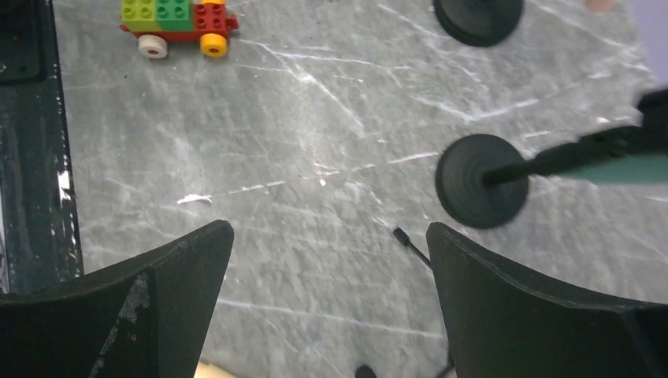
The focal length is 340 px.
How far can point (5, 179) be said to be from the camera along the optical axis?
0.34 meters

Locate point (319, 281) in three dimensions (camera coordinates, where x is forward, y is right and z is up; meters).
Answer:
(0.363, -0.022, -0.100)

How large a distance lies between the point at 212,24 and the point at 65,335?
1.215 feet

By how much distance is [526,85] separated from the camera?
0.42 metres

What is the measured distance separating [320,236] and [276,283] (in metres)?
0.07

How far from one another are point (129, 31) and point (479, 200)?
43.3 centimetres

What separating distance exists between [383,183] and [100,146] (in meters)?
0.31

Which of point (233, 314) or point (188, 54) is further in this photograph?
point (188, 54)

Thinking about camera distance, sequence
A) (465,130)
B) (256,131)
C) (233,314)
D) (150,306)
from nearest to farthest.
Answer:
(150,306), (233,314), (256,131), (465,130)

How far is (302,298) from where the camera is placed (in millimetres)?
359

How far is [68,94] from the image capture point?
0.36 meters

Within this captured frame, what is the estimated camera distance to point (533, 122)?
41.4 centimetres

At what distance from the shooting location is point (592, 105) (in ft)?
1.39

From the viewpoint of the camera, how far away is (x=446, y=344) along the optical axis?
36.7cm

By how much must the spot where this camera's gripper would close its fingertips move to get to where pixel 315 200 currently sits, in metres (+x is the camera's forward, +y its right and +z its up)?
(0.225, -0.021, 0.005)

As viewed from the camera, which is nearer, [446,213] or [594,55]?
[446,213]

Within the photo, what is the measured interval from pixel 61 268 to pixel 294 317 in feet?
0.78

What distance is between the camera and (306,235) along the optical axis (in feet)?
1.21

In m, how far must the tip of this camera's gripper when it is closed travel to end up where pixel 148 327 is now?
0.08

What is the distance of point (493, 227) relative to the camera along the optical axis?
0.38m

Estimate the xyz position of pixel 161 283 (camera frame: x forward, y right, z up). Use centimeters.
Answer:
(9.3, -4.9, -2.6)

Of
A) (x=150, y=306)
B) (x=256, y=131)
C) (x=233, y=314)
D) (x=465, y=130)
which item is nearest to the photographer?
(x=150, y=306)

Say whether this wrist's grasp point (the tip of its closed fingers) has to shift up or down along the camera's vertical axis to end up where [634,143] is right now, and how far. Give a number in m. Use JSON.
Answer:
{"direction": "up", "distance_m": 0.044}

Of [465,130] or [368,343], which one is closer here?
[368,343]

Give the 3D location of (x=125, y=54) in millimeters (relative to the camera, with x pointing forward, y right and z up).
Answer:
(376, -238, 147)

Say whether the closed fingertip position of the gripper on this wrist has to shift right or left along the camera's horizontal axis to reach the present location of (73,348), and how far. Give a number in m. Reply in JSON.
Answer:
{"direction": "left", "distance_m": 0.044}

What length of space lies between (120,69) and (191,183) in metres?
0.15
